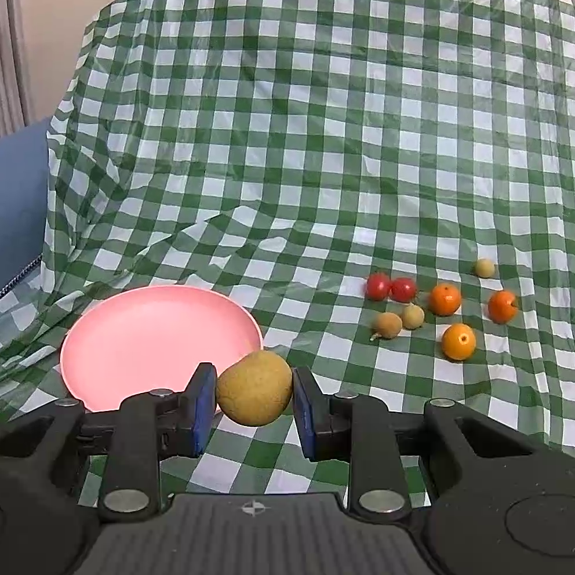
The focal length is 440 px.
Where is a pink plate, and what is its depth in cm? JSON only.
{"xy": [156, 338], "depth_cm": 44.7}
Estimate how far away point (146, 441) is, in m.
0.077
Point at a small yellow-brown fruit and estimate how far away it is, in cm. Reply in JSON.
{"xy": [254, 386], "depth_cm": 13.3}
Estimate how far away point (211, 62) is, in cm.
68.7
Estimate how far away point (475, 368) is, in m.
0.404
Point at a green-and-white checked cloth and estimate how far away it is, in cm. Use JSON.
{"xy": [375, 129], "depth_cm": 64.5}
